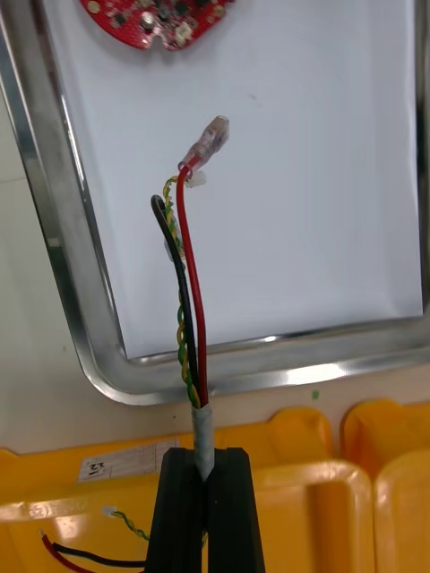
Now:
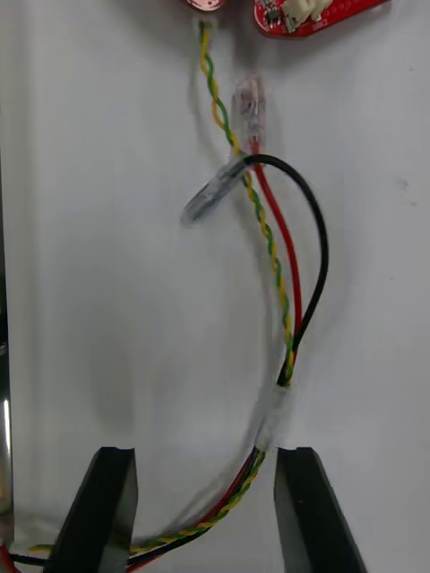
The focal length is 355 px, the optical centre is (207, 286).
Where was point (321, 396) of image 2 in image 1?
[245, 210]
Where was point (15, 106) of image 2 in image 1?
[77, 108]
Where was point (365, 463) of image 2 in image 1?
[279, 242]
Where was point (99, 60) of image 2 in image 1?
[108, 78]
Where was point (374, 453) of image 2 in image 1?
[281, 235]
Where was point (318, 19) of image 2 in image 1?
[190, 39]
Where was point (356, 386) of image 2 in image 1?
[261, 201]
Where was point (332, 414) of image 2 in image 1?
[254, 218]
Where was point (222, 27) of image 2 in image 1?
[155, 50]
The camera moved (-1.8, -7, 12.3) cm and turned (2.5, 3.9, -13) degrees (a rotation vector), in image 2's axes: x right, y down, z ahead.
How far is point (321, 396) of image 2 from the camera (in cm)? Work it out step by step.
In image 1: (245, 210)
Lens distortion: small
Without the rotation = (245, 210) rotated by (-2.5, -3.9, 13) degrees = (235, 234)
Disparity in y = 234 - 396 = -162 px
Pixels from centre = 234 - 286 = -52 px
Depth = (focal length * move down - pixels from centre * move ahead) / disparity = (355 * (-7) - (-52) * 12.3) / (-162) = (-2485 - (-639.6)) / (-162) = -1845.4 / (-162) = 11.4 cm
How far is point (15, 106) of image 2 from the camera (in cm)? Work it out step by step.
In image 1: (77, 108)
Lens distortion: small
Without the rotation = (77, 108) rotated by (-2.5, -3.9, 13) degrees = (95, 96)
Disparity in x = 95 - 15 = 80 px
Pixels from centre = 95 - 207 = -112 px
Depth = (focal length * move right - pixels from centre * move ahead) / disparity = (355 * (-1.8) - (-112) * 12.3) / 80 = (-639 - (-1377.6)) / 80 = 738.6 / 80 = 9.2 cm
